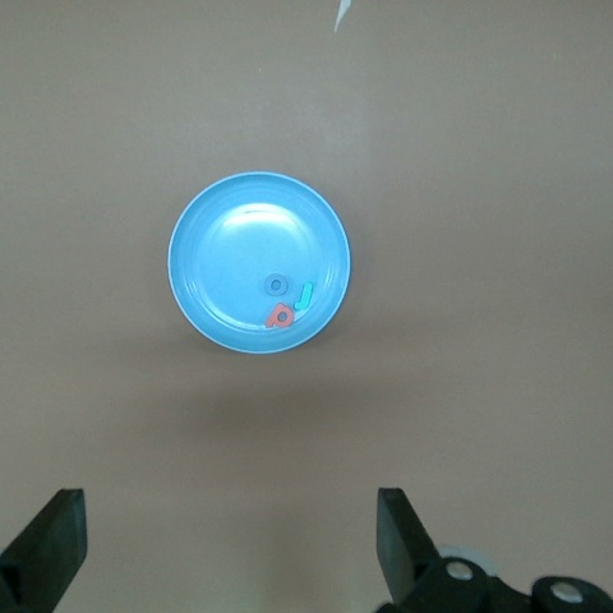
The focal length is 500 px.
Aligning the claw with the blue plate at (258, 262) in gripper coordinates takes 0.3 cm to the right and 8.3 cm up.
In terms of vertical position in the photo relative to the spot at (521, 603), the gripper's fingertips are further up.
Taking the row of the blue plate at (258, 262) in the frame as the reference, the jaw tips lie below it.
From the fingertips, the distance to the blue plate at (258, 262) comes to 40.9 cm.
